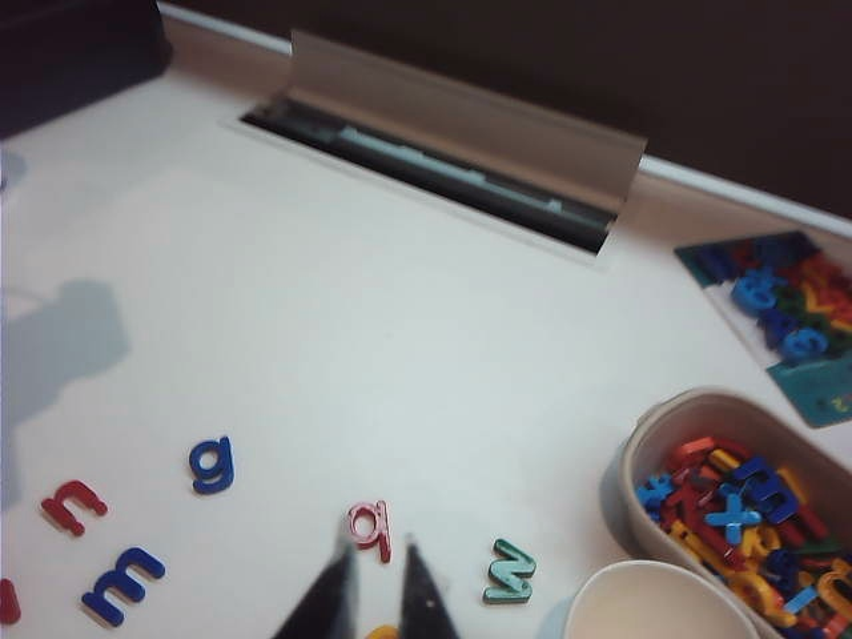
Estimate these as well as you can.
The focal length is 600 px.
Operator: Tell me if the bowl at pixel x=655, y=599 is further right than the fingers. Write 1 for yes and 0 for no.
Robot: 1
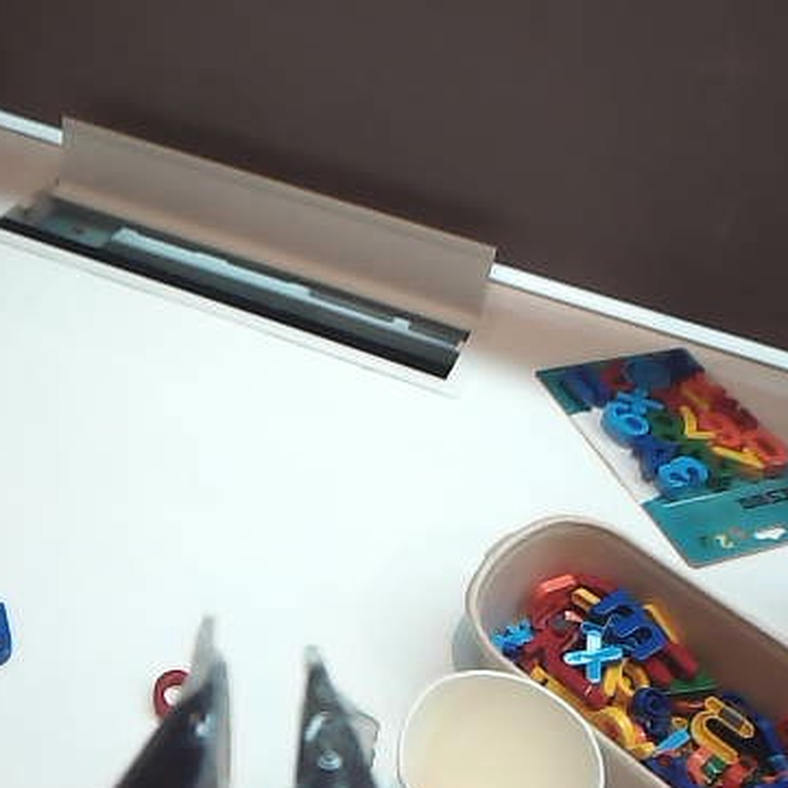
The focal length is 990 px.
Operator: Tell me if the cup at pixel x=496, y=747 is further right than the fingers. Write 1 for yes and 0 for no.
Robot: 1
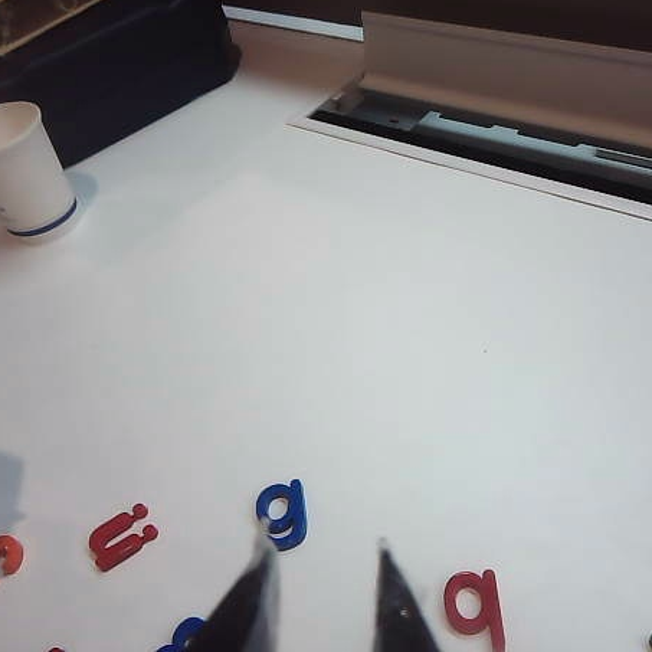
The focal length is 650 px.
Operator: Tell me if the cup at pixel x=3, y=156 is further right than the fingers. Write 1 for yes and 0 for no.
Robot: 0
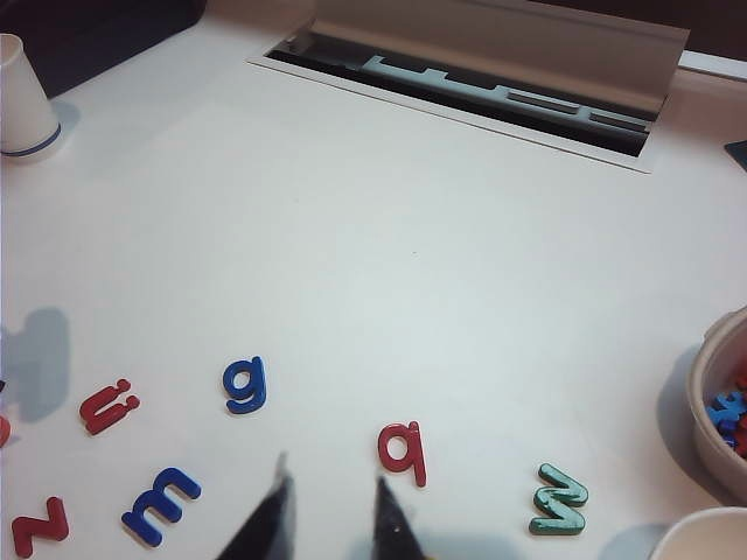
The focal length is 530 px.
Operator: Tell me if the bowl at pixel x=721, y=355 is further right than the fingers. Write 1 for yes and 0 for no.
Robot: 1
